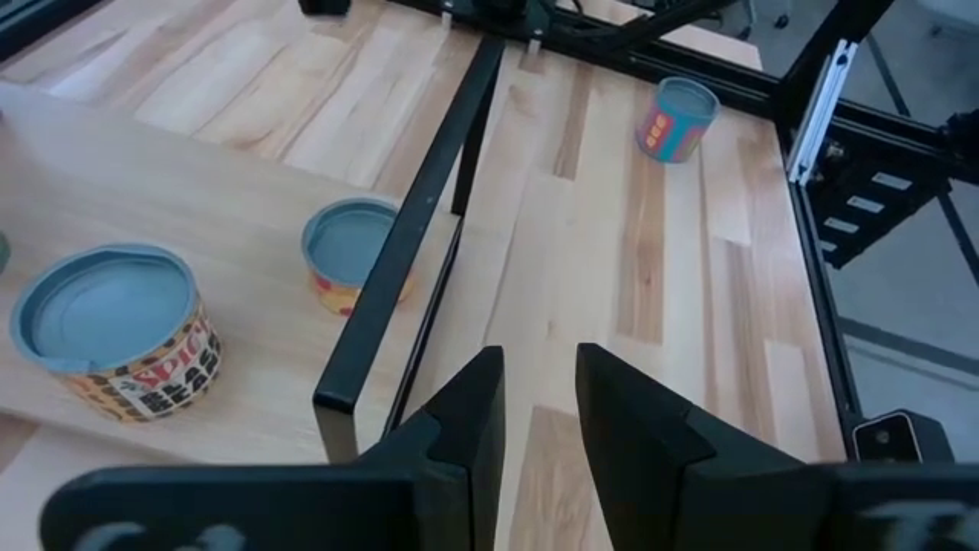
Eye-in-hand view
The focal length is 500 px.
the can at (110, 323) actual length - 81mm
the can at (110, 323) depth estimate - 209mm
